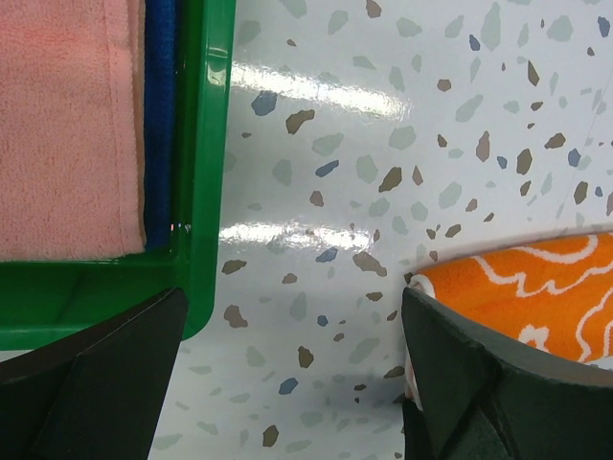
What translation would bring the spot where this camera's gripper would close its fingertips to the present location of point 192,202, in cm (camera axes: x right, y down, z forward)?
(-4.2, -3.7, 0.6)

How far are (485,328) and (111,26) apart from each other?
0.15m

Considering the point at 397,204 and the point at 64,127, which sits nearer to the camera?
the point at 64,127

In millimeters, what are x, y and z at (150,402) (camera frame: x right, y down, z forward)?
(-50, 52, 114)

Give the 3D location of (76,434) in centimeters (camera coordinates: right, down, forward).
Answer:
(-5.0, 4.2, 7.8)

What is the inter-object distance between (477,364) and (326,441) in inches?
10.27

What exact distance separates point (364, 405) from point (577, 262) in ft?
0.68

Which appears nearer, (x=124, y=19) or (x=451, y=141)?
(x=124, y=19)

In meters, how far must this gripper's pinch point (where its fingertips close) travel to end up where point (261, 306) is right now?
0.10

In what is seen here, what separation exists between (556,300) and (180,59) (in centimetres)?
32.5

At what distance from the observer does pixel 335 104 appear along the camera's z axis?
8.69 inches

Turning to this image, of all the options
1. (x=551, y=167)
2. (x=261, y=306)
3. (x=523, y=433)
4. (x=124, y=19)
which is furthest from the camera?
(x=551, y=167)

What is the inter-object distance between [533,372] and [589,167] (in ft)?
0.99

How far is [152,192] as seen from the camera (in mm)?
174

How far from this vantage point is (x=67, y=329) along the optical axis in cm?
15.2

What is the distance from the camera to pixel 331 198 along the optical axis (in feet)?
0.78

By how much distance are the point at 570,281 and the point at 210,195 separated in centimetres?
30.0

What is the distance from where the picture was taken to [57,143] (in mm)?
138

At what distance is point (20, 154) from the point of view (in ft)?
0.44

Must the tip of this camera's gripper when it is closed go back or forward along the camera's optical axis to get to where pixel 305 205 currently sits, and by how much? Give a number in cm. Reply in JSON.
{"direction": "forward", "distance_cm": 8.6}

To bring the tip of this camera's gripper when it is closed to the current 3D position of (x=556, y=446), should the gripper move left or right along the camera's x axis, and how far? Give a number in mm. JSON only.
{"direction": "right", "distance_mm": 47}

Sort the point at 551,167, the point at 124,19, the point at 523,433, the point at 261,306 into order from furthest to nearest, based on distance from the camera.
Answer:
the point at 551,167 → the point at 261,306 → the point at 124,19 → the point at 523,433

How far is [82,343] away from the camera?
0.09 m

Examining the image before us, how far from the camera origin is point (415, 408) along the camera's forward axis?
0.30 m

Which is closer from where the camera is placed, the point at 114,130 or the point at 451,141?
the point at 114,130

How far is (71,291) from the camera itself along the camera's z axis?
17.5 centimetres

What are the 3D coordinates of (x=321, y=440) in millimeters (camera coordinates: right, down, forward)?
(7, 167, 299)
